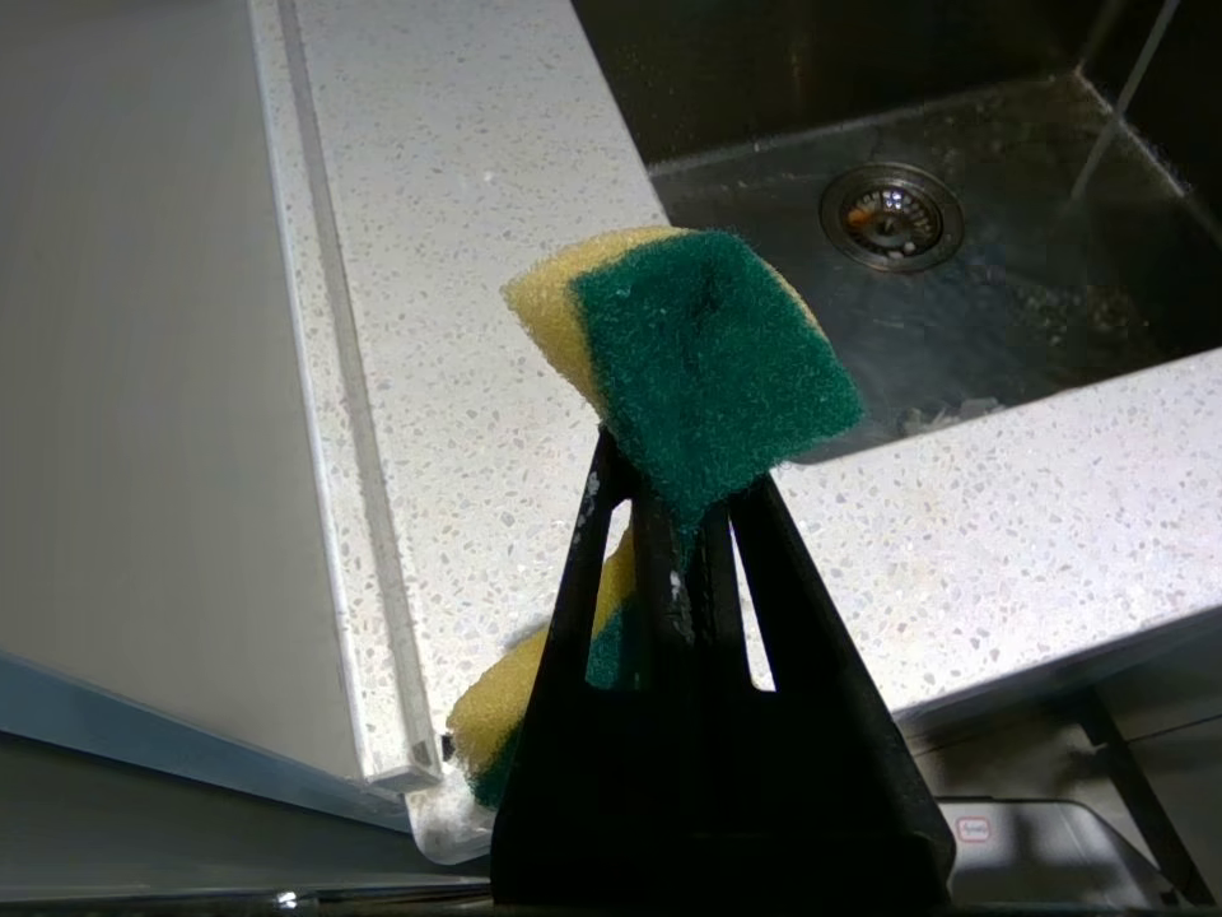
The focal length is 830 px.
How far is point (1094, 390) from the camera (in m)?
0.340
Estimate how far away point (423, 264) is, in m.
0.370
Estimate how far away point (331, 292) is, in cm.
32.3
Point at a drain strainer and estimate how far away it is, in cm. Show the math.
Location: (889, 212)
Edges: (821, 217), (961, 217)
Span in pixels = 961 - 821 = 140 px
True span: about 11.3 cm
Depth = focal length * true span / span in pixels = 830 * 11.3 / 140 = 67.0 cm
